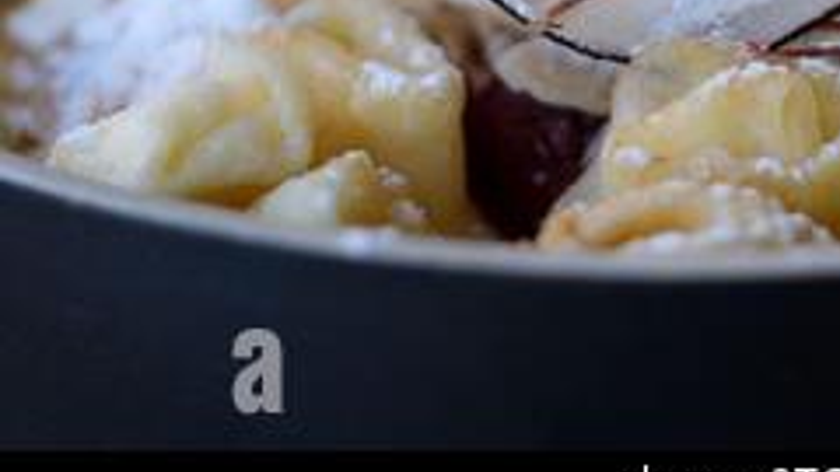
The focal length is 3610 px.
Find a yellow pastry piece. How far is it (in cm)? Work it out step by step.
Location: (295, 117)
Edge pixels: (50, 152), (463, 99)
Size in the image = √((463 - 50)² + (152 - 99)²) = 416 px
Actual size ≈ 2.9 cm
Distance = focal length · actual size / size in the image = 3610 · 2.9 / 416 = 25.2 cm
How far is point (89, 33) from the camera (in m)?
0.28
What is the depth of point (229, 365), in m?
0.24
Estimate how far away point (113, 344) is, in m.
0.24
